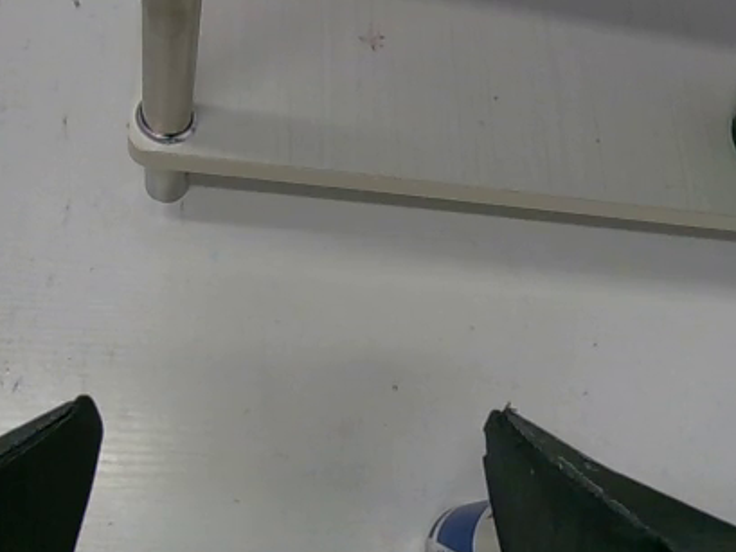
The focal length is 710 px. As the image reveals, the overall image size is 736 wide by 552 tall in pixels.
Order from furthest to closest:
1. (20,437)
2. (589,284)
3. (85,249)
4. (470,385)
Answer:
(589,284) → (470,385) → (85,249) → (20,437)

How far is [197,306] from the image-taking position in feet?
1.281

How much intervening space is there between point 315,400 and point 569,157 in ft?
0.659

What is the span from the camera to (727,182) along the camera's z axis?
0.447m

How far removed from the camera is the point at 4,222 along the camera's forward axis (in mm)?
378

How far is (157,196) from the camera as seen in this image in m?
0.404

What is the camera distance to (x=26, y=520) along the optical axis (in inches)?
4.19

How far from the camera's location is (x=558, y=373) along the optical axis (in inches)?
17.28

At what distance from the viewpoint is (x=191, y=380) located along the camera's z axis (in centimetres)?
37.4

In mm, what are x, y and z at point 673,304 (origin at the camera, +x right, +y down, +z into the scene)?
(203, 20, 483)

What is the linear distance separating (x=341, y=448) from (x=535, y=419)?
0.122 metres

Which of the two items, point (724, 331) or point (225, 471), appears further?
point (724, 331)

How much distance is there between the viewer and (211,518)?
350mm

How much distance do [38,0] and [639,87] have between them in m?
0.375

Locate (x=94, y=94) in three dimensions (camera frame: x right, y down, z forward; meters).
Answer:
(-0.164, -0.109, 0.421)

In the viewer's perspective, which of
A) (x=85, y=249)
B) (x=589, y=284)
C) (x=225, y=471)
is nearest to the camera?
(x=225, y=471)

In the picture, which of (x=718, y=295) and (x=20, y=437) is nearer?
(x=20, y=437)

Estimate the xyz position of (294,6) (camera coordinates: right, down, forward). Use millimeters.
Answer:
(-42, -150, 405)

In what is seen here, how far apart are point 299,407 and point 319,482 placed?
0.140 ft

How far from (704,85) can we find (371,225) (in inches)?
9.11

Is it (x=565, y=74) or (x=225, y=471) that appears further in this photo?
(x=565, y=74)

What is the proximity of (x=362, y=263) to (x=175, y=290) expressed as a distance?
0.370ft

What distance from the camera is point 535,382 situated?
43.2 centimetres
